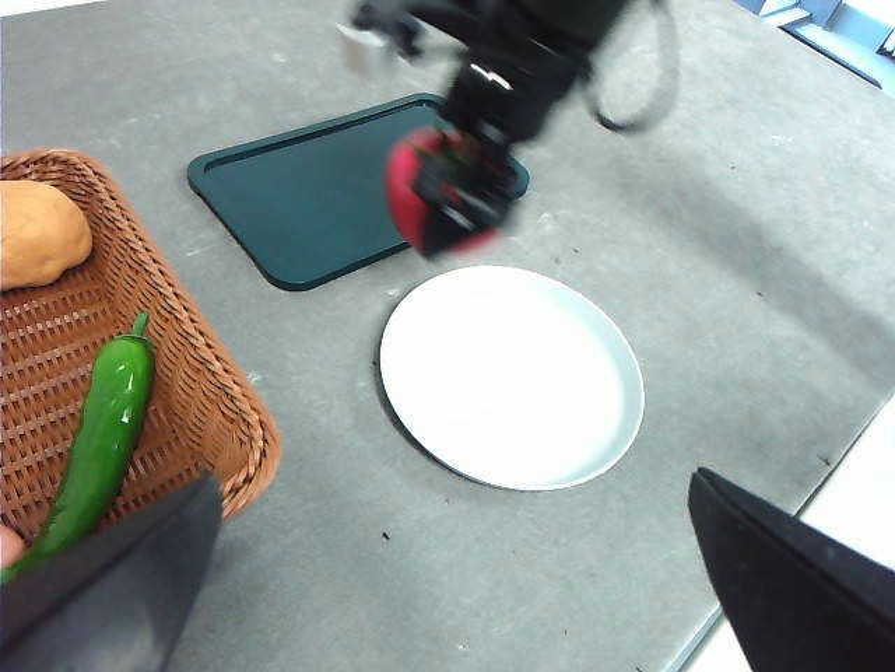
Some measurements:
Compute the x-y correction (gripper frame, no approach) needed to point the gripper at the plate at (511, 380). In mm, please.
37 millimeters right, 117 millimeters down

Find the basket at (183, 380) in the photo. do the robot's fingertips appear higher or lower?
lower

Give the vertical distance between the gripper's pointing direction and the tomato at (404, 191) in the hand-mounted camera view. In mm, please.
15 millimeters up

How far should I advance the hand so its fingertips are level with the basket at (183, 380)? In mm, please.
roughly 228 millimeters

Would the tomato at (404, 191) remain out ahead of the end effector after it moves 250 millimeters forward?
yes

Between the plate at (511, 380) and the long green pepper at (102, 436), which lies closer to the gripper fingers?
the long green pepper

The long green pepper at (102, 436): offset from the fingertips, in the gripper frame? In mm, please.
189 millimeters left, 96 millimeters down, 193 millimeters forward

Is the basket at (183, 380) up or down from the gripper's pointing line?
down

